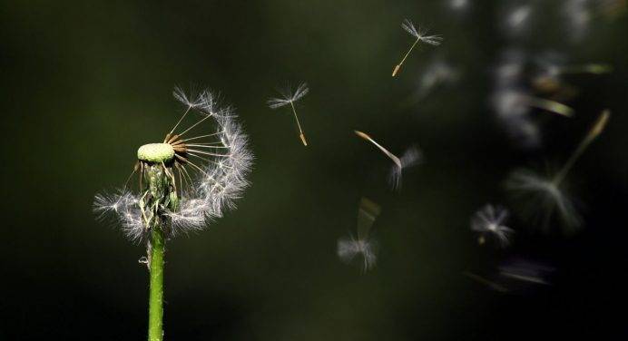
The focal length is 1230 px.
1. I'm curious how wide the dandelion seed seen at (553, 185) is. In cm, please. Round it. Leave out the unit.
1
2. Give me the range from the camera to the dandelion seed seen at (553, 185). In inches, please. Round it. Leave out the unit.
6
